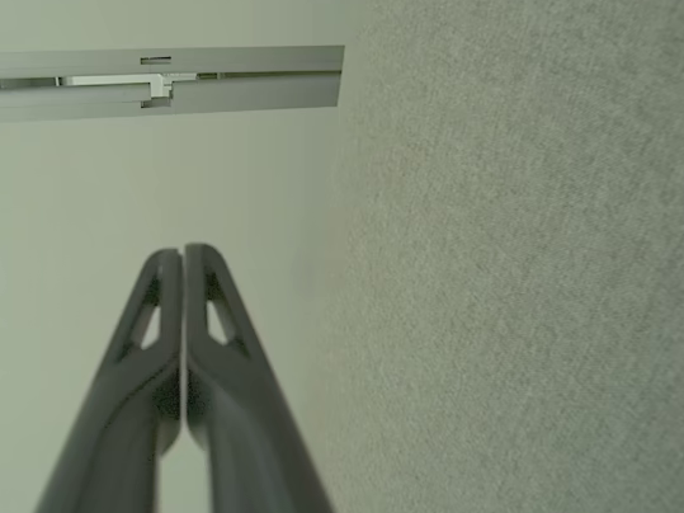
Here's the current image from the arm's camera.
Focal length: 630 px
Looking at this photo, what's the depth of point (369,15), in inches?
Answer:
14.4 inches
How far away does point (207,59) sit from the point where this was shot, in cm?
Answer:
69.9 centimetres
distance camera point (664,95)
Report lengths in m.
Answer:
0.186 metres
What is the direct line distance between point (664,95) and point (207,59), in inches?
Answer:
23.3 inches
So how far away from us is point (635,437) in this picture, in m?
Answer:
0.203 metres
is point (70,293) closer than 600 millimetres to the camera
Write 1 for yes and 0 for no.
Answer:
0
